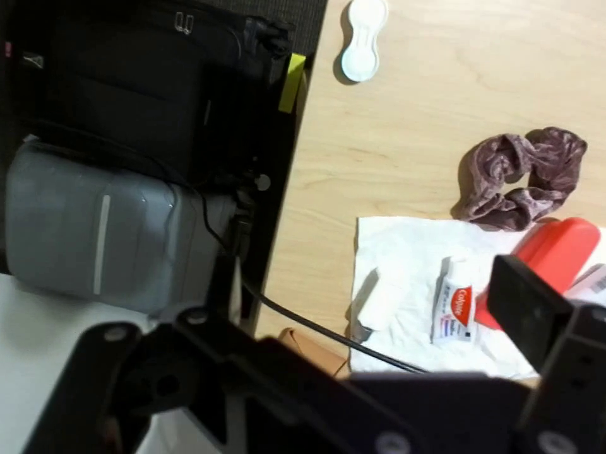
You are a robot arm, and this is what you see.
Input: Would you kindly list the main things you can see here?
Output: Scrunchie, toothpaste tube, red case, paper towel, suitcases, cable
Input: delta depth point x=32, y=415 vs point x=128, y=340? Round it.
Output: Approx. 78cm
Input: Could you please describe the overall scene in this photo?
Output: A light wooden surface holds several small personal items, some of them resting on a white paper towel. To the left, a black suitcase and a grey case sit beside the surface. Dark parts of a gripper and a black cable cross the lower part of the view.
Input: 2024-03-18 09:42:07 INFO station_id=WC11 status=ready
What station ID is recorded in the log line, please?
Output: WC11
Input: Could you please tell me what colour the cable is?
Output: The cable is black.
